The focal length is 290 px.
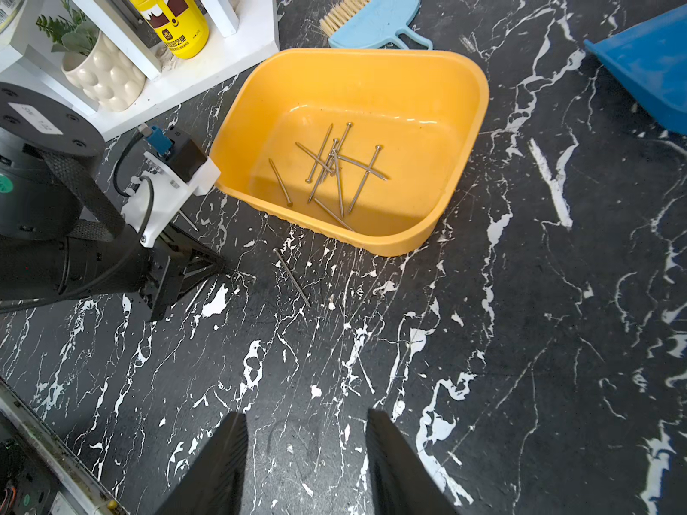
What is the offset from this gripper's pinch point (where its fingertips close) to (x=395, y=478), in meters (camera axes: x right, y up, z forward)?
(0.024, 0.005, -0.027)

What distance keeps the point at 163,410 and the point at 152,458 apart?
0.147 feet

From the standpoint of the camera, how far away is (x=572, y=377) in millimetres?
222

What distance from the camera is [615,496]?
20.0 centimetres

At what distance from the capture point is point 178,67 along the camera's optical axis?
455 mm

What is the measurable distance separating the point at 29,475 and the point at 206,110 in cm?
51.1

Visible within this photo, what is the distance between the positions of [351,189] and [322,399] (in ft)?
0.64

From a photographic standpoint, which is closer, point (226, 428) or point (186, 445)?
point (226, 428)

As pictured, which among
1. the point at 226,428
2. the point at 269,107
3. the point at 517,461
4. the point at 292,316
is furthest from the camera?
the point at 269,107

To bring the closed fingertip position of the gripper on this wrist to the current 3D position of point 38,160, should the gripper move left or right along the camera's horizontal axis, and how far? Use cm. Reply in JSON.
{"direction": "left", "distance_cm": 15.6}

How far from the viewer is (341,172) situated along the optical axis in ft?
1.05

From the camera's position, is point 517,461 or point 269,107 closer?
point 517,461

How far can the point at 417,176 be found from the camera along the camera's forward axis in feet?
0.96

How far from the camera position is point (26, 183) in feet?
0.46

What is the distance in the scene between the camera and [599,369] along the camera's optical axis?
0.724ft

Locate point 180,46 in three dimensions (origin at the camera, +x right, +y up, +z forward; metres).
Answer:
(-0.258, 0.310, 0.427)

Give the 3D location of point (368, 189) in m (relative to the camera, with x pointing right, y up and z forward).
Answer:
(0.023, 0.065, 0.304)

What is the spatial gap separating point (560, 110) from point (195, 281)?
14.60 inches

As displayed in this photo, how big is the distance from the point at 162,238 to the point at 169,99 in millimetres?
332

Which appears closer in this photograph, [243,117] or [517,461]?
[517,461]

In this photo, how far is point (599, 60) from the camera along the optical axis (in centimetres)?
28.5

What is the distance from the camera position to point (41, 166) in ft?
0.46

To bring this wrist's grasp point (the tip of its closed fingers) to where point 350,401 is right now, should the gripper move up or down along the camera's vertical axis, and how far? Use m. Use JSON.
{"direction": "down", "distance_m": 0.064}

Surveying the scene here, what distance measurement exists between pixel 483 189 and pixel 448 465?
0.694 ft

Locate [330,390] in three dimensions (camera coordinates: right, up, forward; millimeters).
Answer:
(-13, -111, 259)

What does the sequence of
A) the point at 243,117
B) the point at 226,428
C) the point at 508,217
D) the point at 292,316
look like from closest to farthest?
the point at 226,428 < the point at 508,217 < the point at 292,316 < the point at 243,117

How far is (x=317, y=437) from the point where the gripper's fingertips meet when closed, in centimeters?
18.3
